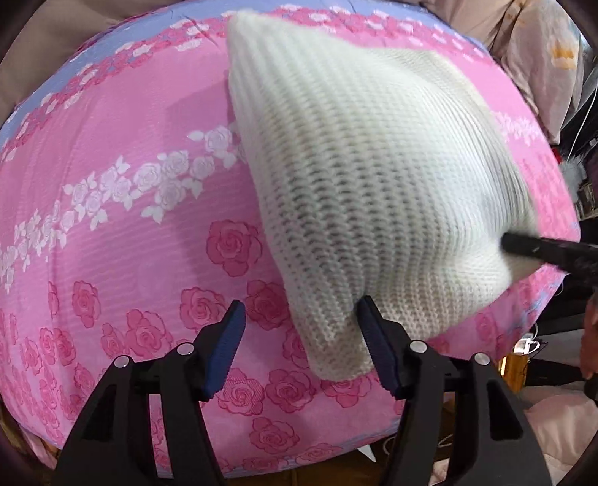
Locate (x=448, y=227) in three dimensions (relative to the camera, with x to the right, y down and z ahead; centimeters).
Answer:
(7.3, -0.8, 9.7)

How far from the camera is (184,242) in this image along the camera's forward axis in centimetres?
14.8

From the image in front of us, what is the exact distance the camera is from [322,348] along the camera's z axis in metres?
0.11

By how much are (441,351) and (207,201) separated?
0.21 meters

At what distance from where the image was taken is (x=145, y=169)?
0.512ft

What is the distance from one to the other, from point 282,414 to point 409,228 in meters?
0.14

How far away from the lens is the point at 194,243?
149mm

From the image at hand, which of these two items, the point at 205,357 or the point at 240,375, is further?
the point at 240,375

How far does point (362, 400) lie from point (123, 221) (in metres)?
0.22

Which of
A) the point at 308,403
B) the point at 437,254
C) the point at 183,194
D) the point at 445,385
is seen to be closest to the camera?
the point at 445,385

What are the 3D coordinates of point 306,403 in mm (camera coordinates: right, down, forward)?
(5, 106, 129)

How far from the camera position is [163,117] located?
0.17 metres

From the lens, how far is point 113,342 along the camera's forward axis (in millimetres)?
122

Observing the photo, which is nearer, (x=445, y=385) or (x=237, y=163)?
(x=445, y=385)

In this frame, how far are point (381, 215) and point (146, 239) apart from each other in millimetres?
154

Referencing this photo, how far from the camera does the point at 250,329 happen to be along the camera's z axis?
14.1 centimetres

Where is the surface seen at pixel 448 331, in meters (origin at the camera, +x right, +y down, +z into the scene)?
(0.121, 0.072, 0.152)

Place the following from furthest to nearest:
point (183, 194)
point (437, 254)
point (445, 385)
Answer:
point (183, 194), point (437, 254), point (445, 385)

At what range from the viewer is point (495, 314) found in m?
0.16

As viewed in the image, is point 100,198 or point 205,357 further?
point 100,198

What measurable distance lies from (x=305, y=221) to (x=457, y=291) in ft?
0.31

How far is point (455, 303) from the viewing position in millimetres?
110
